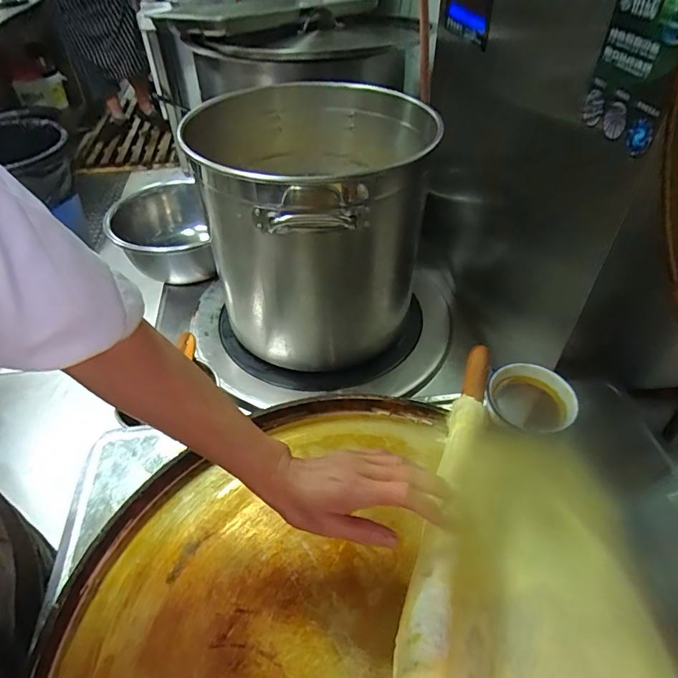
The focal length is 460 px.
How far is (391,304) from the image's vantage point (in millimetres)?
859

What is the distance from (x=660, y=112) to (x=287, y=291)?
53.3 cm

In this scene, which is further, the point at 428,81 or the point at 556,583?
the point at 428,81

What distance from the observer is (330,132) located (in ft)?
3.105

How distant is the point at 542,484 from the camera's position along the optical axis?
1.543 ft

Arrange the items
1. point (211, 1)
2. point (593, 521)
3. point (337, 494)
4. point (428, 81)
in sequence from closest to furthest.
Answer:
point (337, 494)
point (593, 521)
point (428, 81)
point (211, 1)

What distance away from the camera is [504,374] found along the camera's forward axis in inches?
25.61

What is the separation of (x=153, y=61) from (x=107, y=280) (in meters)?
2.360

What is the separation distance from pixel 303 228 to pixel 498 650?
527 mm

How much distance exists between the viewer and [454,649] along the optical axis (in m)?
0.403

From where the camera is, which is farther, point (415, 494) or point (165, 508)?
point (165, 508)

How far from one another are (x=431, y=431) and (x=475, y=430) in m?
0.095

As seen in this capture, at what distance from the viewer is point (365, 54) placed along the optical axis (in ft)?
3.355

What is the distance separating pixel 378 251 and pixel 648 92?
38.2 cm

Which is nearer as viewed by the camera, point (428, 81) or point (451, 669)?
point (451, 669)

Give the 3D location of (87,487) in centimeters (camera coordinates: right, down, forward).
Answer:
(-29.8, 17.6, 54.7)

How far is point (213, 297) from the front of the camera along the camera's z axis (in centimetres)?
104.2

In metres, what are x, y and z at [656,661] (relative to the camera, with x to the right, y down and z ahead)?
(0.280, 0.285, 0.408)

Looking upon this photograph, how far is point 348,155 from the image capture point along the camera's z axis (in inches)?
38.00

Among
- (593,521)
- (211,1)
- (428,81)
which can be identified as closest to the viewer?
(593,521)

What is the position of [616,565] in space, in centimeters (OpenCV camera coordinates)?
(27.1, 22.1, 45.1)

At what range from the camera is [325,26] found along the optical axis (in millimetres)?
1113

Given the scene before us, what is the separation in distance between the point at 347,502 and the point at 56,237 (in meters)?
0.273
